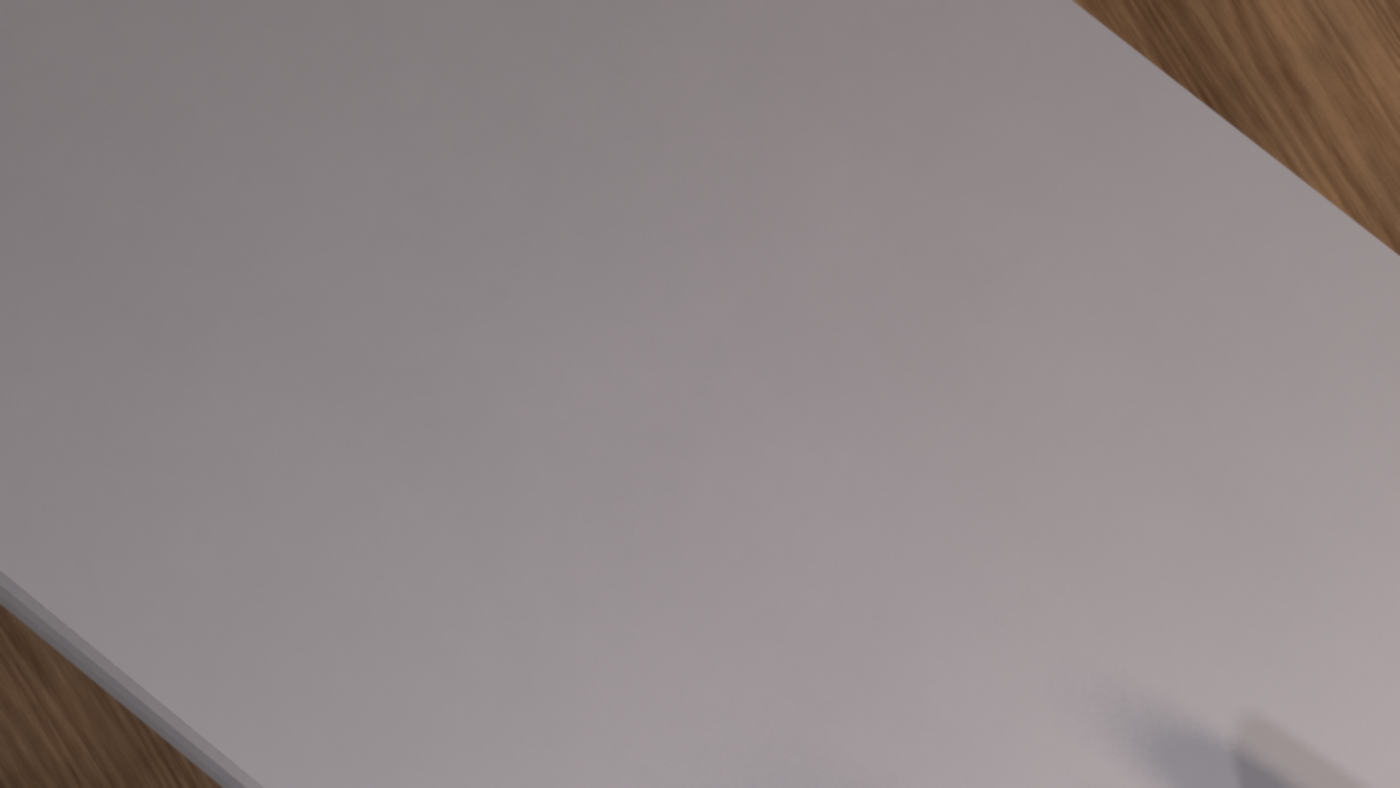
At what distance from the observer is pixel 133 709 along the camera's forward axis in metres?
1.473

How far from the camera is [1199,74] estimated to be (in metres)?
1.514

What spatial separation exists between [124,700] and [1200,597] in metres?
0.582

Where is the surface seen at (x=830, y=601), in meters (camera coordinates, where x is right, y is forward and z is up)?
(0.026, 0.964, -0.041)

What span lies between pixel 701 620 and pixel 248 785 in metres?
0.201

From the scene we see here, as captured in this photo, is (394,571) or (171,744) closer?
(394,571)

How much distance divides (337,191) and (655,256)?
0.215ft

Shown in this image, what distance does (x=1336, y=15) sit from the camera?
1517mm

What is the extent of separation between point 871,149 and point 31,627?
0.565m

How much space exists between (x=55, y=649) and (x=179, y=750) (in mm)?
50

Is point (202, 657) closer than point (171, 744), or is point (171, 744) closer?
point (202, 657)

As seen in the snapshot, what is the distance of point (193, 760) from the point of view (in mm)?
1470

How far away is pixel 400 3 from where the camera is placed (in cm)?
98.5

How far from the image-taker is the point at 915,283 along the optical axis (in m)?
0.975

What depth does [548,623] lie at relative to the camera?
963mm

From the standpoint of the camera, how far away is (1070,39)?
0.984 m

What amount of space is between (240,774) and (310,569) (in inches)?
6.87

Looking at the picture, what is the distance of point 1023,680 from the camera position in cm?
96.1

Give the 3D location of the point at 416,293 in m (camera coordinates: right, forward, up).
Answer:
(-0.057, 0.975, 0.020)

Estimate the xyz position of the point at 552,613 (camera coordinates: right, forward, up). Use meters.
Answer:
(-0.029, 0.963, -0.044)
